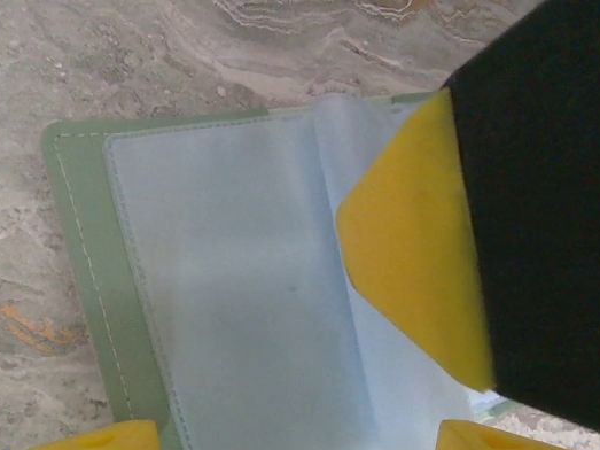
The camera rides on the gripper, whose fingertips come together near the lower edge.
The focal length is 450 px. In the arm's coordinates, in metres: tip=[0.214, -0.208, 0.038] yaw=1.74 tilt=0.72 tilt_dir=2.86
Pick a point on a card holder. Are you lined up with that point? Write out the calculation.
Card holder: pixel (241, 333)
Going straight down, the gripper lands at: (266, 431)
Error right in the image ~ -0.008 m
Error up in the image ~ 0.025 m
Image right, in the arm's axes = (cos(yaw), sin(yaw)) = (cos(1.74), sin(1.74)) = (-0.168, 0.986)
Image up, in the arm's axes = (-sin(yaw), cos(yaw)) = (-0.986, -0.168)
Move = error right * image right + error up * image up = -0.008 * (-0.168, 0.986) + 0.025 * (-0.986, -0.168) = (-0.023, -0.012) m
Goal = tip + move = (0.214, -0.208) + (-0.023, -0.012) = (0.191, -0.220) m
Length of the move = sqrt((-0.023)**2 + (-0.012)**2) = 0.026 m
Lined up (within 0.02 m)? 0.026 >= 0.02, so no
